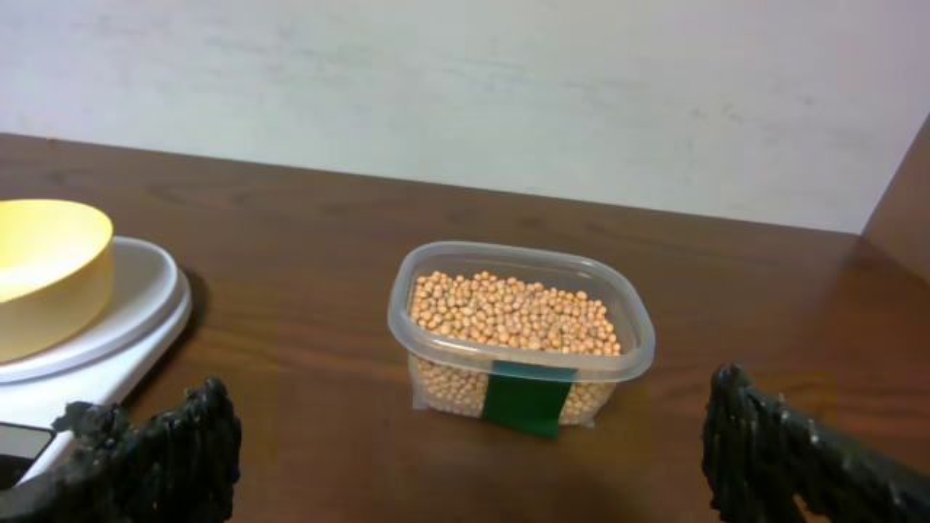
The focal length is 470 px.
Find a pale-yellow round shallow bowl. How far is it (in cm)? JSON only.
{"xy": [55, 233], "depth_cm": 30.0}
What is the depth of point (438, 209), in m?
0.56
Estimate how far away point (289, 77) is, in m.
0.55
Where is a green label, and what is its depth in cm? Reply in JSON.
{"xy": [525, 400], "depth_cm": 27.4}
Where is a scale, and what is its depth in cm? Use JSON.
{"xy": [89, 369], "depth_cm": 26.3}
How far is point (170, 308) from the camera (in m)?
0.31
